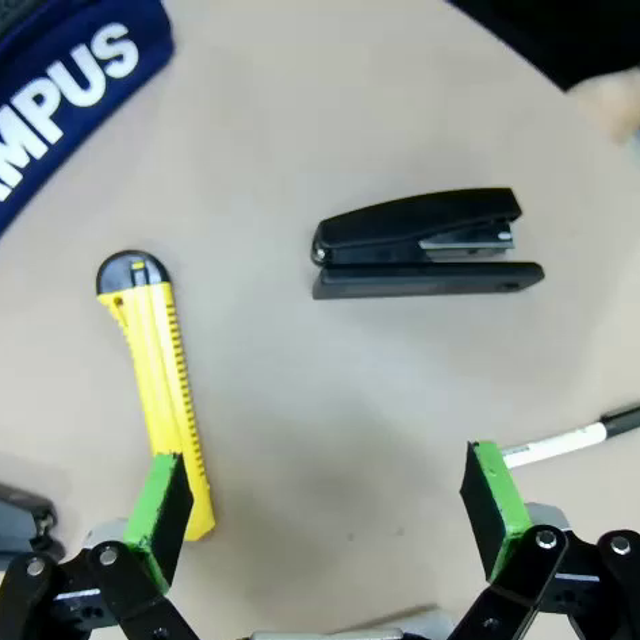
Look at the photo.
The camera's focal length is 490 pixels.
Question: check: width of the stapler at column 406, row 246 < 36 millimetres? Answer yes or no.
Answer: No

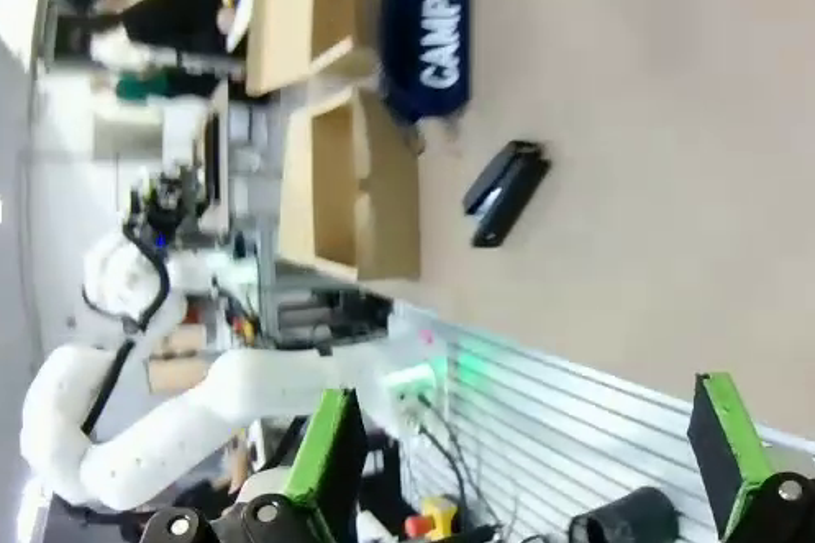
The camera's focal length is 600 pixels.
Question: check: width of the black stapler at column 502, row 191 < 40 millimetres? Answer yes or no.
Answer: No

